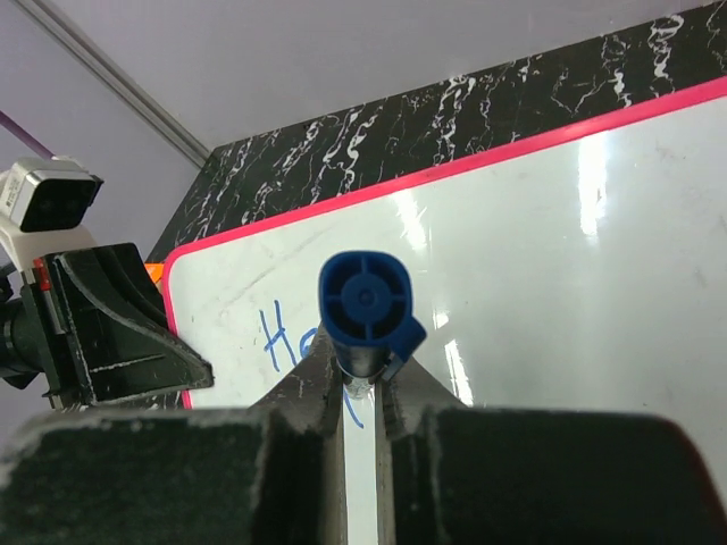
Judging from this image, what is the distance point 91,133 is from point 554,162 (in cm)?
76.4

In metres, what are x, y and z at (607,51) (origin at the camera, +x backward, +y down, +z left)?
(-0.446, -0.229, -0.243)

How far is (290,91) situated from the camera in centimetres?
66.9

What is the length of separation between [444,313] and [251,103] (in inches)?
24.97

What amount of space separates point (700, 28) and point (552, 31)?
133 millimetres

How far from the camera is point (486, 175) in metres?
0.19

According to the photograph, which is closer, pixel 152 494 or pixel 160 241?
pixel 152 494

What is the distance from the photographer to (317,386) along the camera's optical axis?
0.276 feet

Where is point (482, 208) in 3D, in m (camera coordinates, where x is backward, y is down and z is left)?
(-0.192, -0.030, -0.049)

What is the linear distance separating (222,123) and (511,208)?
71.9 cm

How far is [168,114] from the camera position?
0.80 meters

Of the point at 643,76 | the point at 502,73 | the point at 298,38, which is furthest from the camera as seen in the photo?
the point at 298,38

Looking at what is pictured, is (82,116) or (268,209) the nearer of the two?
(268,209)

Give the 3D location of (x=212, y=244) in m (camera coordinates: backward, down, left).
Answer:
(-0.267, -0.020, 0.093)

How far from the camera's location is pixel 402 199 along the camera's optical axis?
209 millimetres

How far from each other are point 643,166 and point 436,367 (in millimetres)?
116

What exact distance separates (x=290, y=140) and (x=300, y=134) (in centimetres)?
2.1

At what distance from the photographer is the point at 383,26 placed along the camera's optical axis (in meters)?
0.53

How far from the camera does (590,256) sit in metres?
0.17

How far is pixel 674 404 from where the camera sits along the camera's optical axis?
160 millimetres

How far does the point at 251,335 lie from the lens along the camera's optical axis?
257mm

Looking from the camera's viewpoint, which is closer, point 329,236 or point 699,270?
point 699,270

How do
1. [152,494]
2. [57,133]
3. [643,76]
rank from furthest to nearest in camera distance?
[57,133], [643,76], [152,494]
